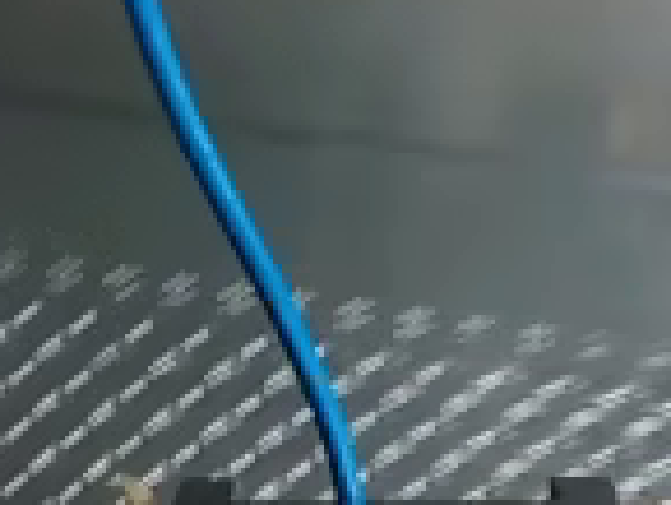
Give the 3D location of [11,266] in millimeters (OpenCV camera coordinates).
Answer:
(-109, 5, 474)

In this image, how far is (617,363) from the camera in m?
0.444

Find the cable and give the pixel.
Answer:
[229,220]

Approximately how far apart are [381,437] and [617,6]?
15.6 cm

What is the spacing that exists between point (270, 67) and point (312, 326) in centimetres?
8.4

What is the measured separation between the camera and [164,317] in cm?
46.7

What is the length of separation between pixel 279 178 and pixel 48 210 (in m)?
0.079

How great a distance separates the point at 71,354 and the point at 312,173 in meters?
0.105

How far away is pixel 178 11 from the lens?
449mm

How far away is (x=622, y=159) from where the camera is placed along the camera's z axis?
43.3 cm

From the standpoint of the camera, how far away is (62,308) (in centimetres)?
47.3

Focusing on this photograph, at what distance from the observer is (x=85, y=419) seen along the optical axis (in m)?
0.478

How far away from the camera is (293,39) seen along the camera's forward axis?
44.4cm

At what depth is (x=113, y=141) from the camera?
18.12 inches

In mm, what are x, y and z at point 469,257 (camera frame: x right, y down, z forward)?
(43, 2, 446)
